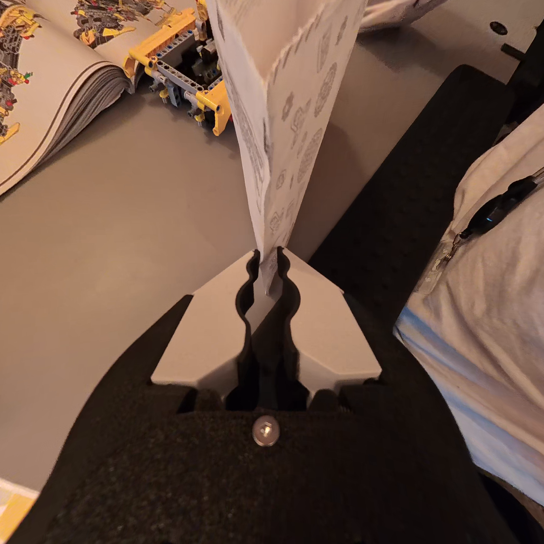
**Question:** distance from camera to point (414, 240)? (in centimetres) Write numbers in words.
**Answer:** twenty-four centimetres

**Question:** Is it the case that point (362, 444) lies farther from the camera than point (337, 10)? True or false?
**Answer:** false

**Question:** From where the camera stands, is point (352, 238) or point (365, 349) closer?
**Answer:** point (365, 349)

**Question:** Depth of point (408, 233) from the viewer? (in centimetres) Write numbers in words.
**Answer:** twenty-four centimetres

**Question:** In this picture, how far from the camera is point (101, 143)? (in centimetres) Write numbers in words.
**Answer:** twenty-four centimetres

